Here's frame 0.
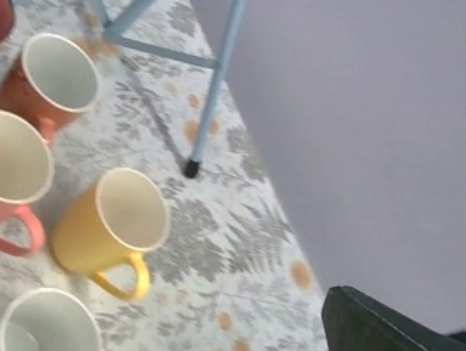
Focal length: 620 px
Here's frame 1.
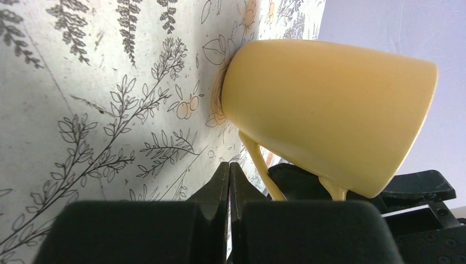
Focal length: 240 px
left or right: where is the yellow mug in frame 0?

Left

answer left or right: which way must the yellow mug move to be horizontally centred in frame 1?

Left

